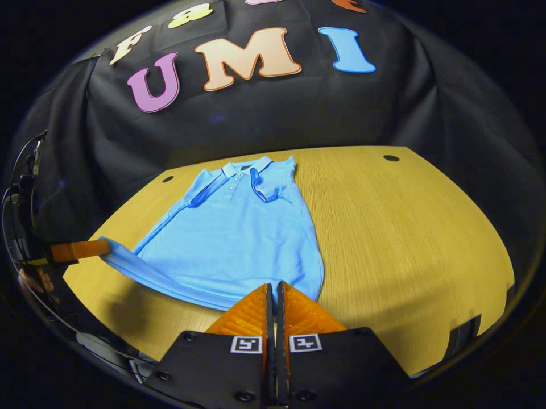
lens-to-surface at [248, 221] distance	34.6 centimeters
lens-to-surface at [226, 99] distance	55.4 centimeters
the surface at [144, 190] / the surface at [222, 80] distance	57.0 centimeters
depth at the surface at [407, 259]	20.6 centimeters
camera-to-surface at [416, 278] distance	17.5 centimeters
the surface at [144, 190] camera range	60.3 centimeters
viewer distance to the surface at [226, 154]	70.7 centimeters
